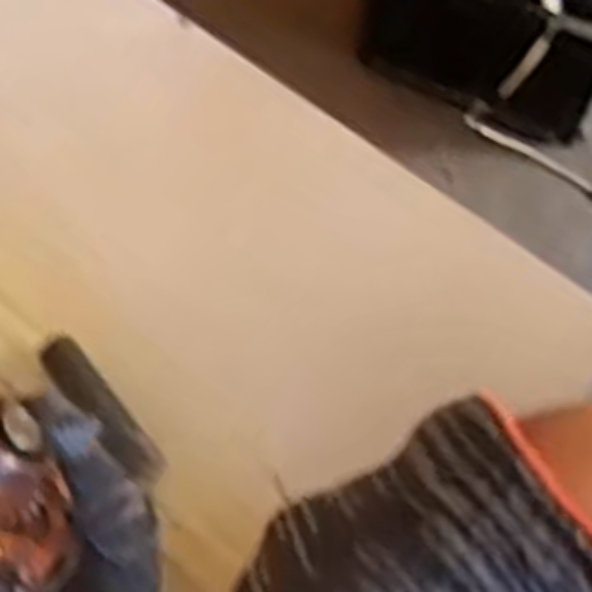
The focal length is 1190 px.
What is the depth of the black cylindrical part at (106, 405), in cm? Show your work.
Endpoints: (46, 342), (157, 481)
True size ≈ 7.9 cm
Size in pixels = √((157 − 46)² + (481 − 342)²) = 178 px
Distance from the camera = focal length × true size ÷ size in pixels = 1190 × 7.9 ÷ 178 = 52.8 cm
